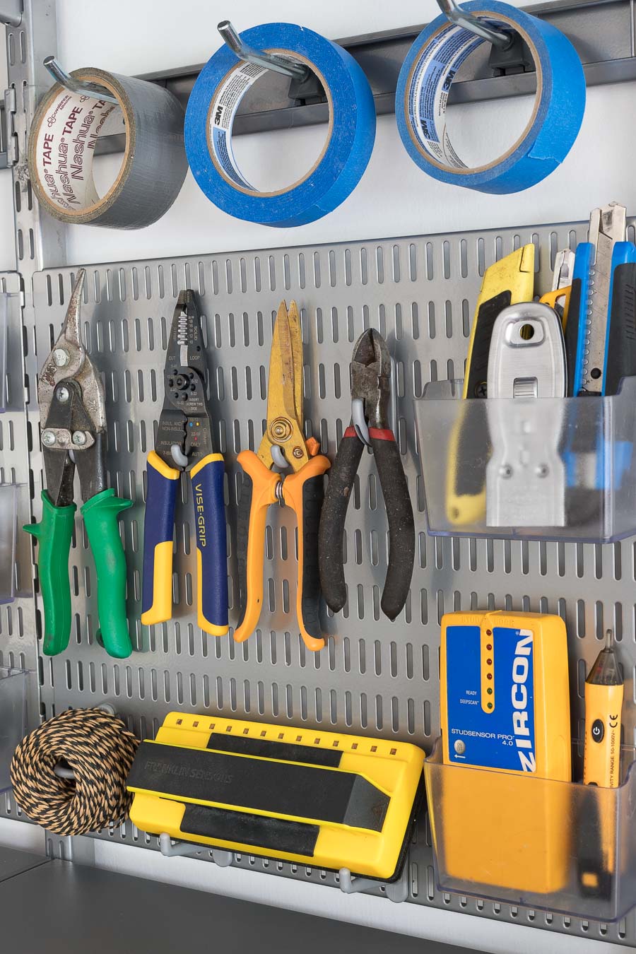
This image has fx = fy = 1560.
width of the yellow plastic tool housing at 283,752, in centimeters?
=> 8.0 centimeters
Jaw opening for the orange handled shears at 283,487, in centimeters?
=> 4.9 centimeters
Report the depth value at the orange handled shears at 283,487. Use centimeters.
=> 95.5 centimeters
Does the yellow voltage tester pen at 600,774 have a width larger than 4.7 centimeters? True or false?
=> False
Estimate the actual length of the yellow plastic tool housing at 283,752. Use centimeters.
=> 17.4 centimeters
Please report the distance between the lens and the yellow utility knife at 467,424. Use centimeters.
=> 85.2 centimeters
